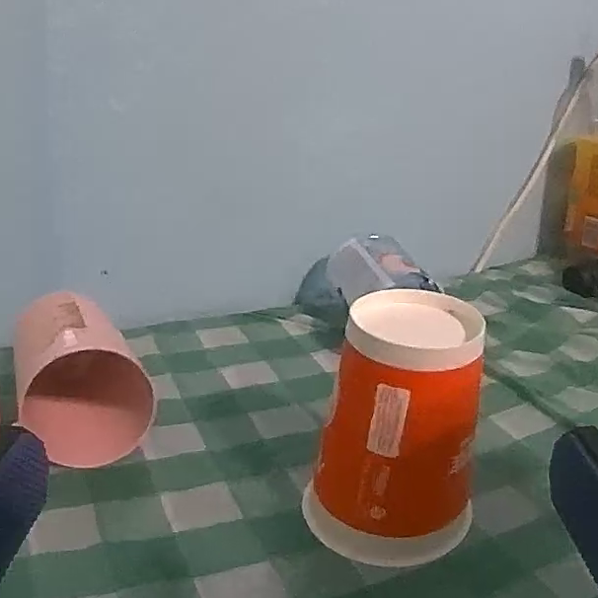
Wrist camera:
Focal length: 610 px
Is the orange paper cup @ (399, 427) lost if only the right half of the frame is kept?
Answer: No
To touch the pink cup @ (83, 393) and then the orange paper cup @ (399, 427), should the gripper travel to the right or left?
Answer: Right
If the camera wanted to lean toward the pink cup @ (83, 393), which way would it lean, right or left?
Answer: Left
